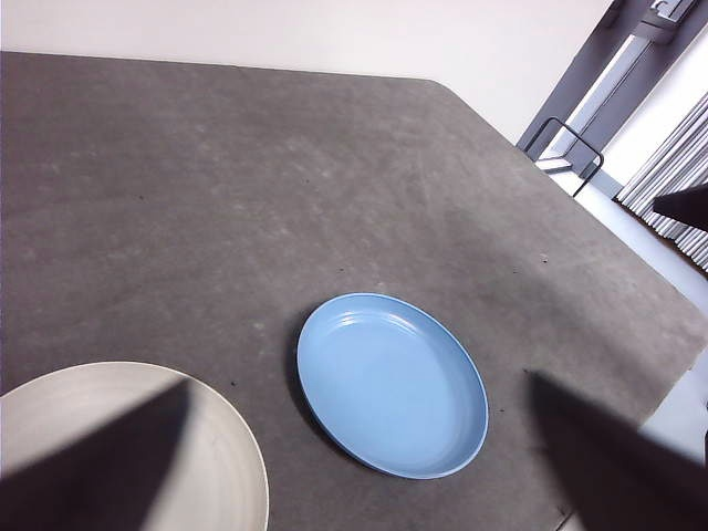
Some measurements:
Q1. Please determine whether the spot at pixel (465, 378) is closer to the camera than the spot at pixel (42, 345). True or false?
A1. false

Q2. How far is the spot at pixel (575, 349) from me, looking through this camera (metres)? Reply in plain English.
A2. Roughly 0.675 m.

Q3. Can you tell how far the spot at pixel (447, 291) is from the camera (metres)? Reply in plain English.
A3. Roughly 0.652 m.

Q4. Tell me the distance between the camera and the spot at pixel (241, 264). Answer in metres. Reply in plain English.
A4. Around 0.535 m.

